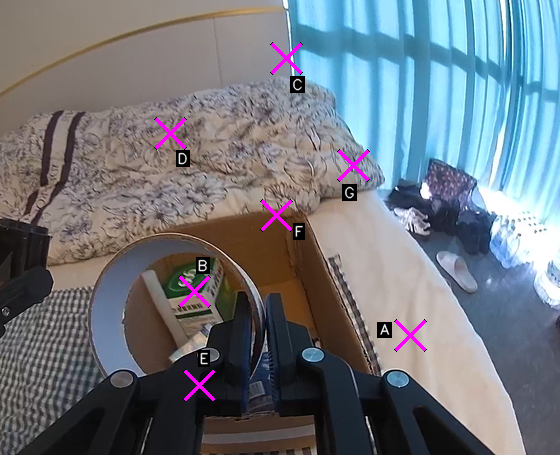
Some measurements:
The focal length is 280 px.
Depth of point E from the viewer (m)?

roughly 0.065m

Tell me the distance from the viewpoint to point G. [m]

roughly 0.626m

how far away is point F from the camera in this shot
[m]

roughly 0.393m

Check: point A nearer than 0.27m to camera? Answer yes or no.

no

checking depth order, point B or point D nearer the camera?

point B

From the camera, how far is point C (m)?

roughly 1.110m

